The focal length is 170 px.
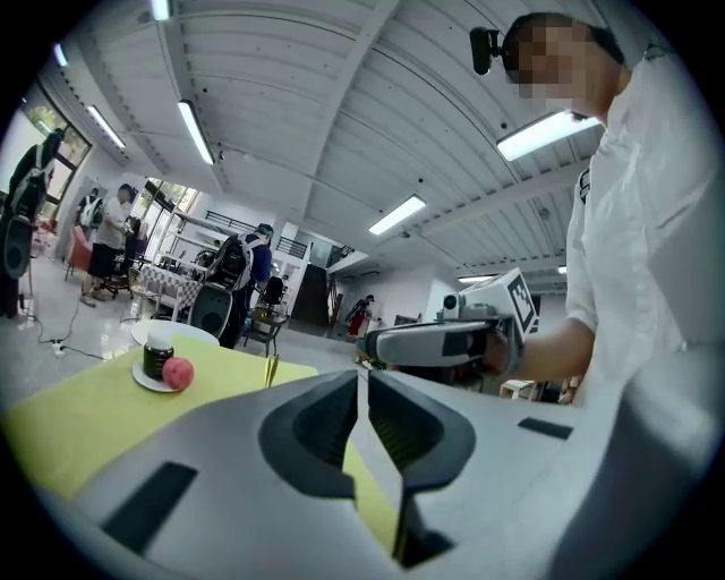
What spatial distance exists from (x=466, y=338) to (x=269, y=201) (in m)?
3.920

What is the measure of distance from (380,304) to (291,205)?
320.5cm

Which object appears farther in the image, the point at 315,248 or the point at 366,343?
the point at 315,248

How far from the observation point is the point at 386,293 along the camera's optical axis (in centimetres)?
454.0

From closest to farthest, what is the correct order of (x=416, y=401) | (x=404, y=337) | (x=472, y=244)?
(x=416, y=401) → (x=404, y=337) → (x=472, y=244)

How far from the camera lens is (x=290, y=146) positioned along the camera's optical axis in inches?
65.16

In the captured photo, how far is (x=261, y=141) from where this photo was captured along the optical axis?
5.143 ft

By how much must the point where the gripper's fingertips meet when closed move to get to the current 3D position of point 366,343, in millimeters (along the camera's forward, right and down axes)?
(27, -6, -7)

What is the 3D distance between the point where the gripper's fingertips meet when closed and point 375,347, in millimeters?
18

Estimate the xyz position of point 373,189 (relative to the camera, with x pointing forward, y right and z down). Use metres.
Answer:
(2.174, 0.132, -1.358)

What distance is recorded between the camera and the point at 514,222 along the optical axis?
186.2 cm

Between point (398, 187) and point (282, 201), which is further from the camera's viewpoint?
point (282, 201)

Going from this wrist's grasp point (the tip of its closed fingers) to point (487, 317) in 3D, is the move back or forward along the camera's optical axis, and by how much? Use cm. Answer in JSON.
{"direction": "forward", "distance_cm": 3.2}

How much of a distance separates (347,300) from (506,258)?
4154 mm

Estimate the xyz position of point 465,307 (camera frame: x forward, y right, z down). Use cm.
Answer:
(17.8, 11.5, 2.2)

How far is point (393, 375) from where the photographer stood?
0.094m

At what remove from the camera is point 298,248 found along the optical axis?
4.390 metres

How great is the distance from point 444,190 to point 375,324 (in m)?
3.430

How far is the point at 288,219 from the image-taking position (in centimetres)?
320.6

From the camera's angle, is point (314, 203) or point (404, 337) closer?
point (404, 337)

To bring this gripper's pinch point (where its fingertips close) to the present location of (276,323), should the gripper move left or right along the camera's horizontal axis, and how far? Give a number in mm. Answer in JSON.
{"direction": "left", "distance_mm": 1115}

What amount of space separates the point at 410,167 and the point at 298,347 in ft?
11.287

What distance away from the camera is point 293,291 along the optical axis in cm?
441.8

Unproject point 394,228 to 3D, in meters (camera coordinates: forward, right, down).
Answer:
(2.973, 0.562, -1.080)

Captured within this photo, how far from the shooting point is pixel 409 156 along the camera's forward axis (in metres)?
1.536

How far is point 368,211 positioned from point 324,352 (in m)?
2.836

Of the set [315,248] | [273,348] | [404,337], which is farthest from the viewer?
[315,248]
